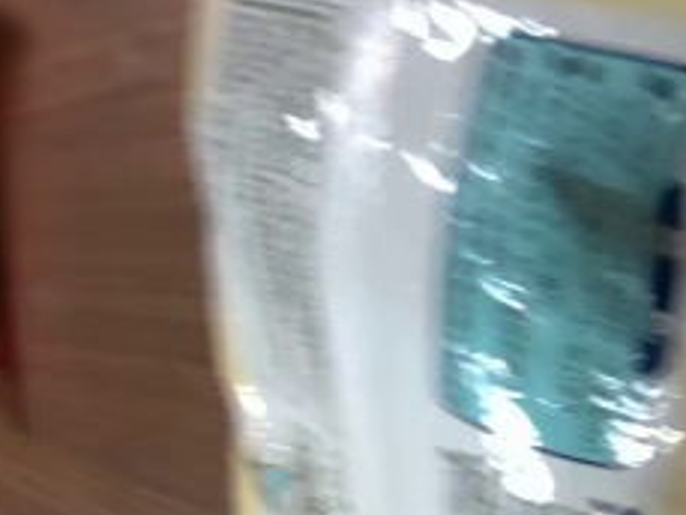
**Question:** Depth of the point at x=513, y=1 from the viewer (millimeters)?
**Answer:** approx. 143mm

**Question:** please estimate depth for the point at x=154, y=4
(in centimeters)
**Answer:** approx. 25.1cm

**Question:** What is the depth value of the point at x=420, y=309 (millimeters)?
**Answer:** approx. 162mm

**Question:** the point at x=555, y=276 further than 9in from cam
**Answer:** nope

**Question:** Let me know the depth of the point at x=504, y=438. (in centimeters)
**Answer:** approx. 15.7cm

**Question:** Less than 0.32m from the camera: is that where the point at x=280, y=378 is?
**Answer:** yep

